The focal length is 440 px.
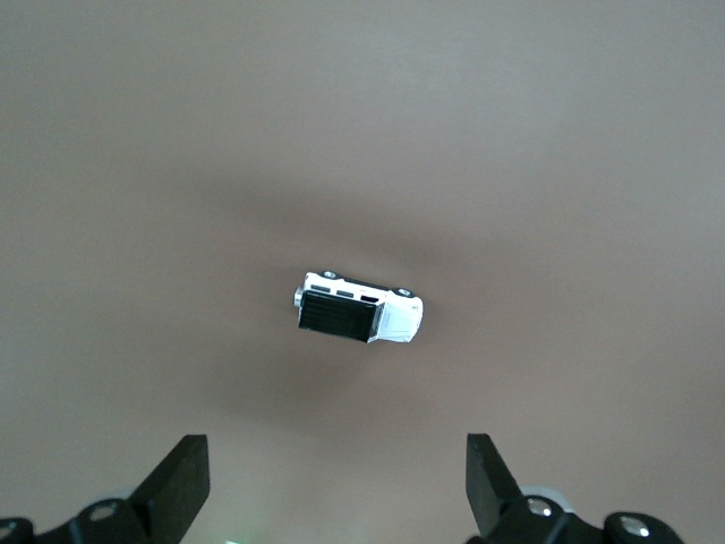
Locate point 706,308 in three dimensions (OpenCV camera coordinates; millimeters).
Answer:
(361, 34, 461)

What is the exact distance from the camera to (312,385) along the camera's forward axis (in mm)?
510

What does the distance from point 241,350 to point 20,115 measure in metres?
0.321

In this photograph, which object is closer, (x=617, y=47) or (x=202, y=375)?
(x=617, y=47)

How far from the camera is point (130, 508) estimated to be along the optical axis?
10.9 centimetres

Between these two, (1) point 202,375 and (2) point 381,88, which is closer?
(2) point 381,88

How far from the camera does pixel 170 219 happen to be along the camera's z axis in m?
0.455

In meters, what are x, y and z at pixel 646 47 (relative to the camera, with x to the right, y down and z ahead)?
(0.250, -0.205, 0.388)

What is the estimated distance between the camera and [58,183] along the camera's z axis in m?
0.447

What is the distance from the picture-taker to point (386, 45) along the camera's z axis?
397 mm

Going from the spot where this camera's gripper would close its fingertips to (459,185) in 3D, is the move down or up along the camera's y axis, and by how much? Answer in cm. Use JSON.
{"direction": "up", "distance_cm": 15.3}

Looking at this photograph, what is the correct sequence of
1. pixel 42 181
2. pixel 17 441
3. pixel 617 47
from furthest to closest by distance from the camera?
pixel 17 441 > pixel 42 181 > pixel 617 47

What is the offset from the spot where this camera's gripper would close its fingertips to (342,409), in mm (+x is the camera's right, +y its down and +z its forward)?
(-17, 94, 354)

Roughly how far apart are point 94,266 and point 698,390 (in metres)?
0.685

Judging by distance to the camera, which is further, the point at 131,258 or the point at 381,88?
the point at 131,258

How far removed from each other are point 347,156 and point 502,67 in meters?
0.164

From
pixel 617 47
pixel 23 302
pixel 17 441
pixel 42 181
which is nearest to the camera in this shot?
pixel 617 47

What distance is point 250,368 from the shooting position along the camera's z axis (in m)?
0.506

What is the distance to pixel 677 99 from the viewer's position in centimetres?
40.0

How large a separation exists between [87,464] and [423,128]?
580mm

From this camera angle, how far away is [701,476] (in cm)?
52.7

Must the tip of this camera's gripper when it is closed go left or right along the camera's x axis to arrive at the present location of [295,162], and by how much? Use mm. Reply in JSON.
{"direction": "left", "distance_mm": 60}

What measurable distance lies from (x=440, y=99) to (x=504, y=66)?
64 mm

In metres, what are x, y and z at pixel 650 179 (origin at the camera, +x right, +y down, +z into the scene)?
(0.277, -0.095, 0.423)

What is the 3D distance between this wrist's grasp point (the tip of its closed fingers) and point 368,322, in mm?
269

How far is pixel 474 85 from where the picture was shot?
15.91 inches

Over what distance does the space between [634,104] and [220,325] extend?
0.473 m
